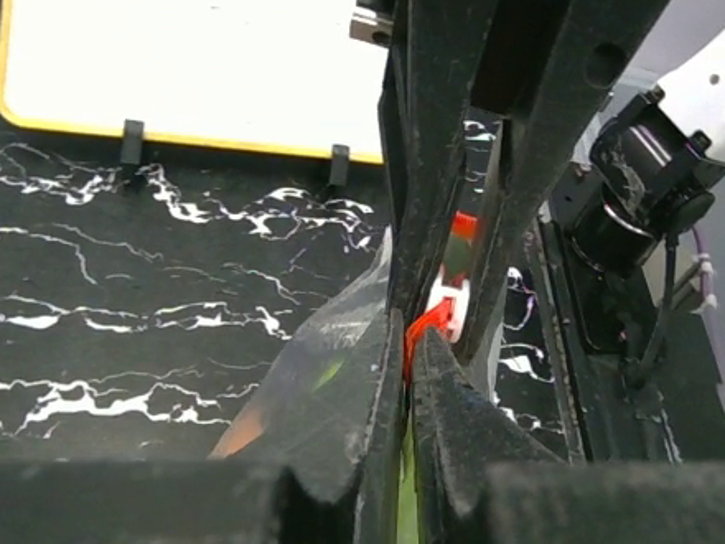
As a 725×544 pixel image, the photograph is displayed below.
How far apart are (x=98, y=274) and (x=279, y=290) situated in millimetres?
115

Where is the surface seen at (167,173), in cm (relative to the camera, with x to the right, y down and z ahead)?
(-14.1, -7.2, 52.9)

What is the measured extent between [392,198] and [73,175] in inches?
15.17

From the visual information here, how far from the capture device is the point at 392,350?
13.5 centimetres

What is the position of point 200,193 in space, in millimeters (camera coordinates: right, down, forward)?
(-117, -57, 526)

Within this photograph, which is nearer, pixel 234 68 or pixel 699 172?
pixel 699 172

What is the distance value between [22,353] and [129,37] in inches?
9.03

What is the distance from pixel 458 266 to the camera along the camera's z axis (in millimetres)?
177

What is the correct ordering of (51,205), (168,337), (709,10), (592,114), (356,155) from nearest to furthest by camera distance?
(592,114) < (168,337) < (51,205) < (356,155) < (709,10)

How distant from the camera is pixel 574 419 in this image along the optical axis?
1.575 ft

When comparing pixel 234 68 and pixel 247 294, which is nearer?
pixel 247 294

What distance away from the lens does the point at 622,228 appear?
0.52 m

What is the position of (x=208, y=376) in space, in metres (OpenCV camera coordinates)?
(-0.092, 0.063, 0.441)

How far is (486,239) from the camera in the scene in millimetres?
165

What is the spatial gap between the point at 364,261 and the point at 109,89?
21.4cm

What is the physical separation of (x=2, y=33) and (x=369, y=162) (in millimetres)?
265

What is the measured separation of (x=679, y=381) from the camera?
20.38 inches

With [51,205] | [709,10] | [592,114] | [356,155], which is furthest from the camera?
[709,10]

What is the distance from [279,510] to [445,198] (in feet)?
0.42

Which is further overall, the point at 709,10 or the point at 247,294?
the point at 709,10

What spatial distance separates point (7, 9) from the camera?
0.49m

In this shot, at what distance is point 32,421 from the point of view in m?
0.40

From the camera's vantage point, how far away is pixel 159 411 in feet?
1.39
